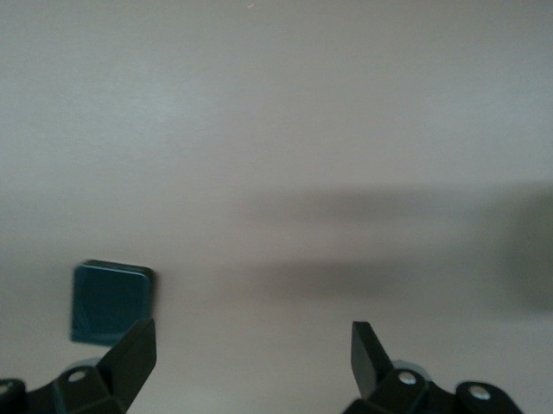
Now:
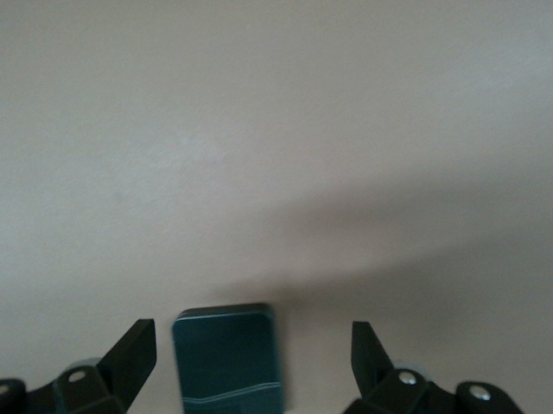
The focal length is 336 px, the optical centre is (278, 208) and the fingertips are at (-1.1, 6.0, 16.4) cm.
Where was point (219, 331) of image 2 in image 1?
[109, 281]
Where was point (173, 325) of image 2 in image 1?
[75, 270]
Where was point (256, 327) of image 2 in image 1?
[134, 284]
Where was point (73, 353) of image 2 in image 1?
out of view
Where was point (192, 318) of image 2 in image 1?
[92, 267]
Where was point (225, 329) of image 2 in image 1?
[114, 281]
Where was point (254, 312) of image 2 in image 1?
[138, 273]
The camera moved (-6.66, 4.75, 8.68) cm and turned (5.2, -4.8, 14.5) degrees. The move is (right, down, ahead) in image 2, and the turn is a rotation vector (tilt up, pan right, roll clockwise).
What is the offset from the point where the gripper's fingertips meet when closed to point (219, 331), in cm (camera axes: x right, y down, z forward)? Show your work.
Match in image 1: (109, 281)
Lens distortion: small
Without the rotation = (109, 281) rotated by (-5.2, 4.8, -14.5) degrees = (165, 347)
Disparity in x = 165 - 219 = -54 px
Pixels from centre = 165 - 278 = -113 px
Depth = (focal length × move right - pixels from centre × move ahead) / disparity = (336 × (-6.66) - (-113) × 8.68) / (-54) = (-2237.76 - (-980.84)) / (-54) = -1256.92 / (-54) = 23.3 cm
Right of the camera = (x - centre x) × depth / focal length = (219 - 278) × 23.3 / 336 = -4.1 cm
Down from the camera = (y - centre y) × depth / focal length = (331 - 208) × 23.3 / 336 = 8.5 cm
Offset = (right, down, depth) - fingertips = (-4.1, 8.5, 23.3) - (-1.1, 6.0, 16.4) = (-3.0, 2.5, 6.9) cm
Between the fingers? no
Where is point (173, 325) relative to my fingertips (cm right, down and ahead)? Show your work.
Match in image 1: (75, 270)
Lens distortion: small
Without the rotation = (75, 270) rotated by (-5.2, 4.8, -14.5) degrees = (132, 343)
Disparity in x = 132 - 173 = -41 px
Pixels from centre = 132 - 278 = -146 px
Depth = (focal length × move right - pixels from centre × move ahead) / disparity = (336 × (-6.66) - (-146) × 8.68) / (-41) = (-2237.76 - (-1267.28)) / (-41) = -970.48 / (-41) = 23.7 cm
Right of the camera ≈ -7.5 cm
Down from the camera ≈ 8.4 cm
Offset = (right, down, depth) - fingertips = (-7.5, 8.4, 23.7) - (-1.1, 6.0, 16.4) = (-6.4, 2.4, 7.3) cm
Between the fingers? no
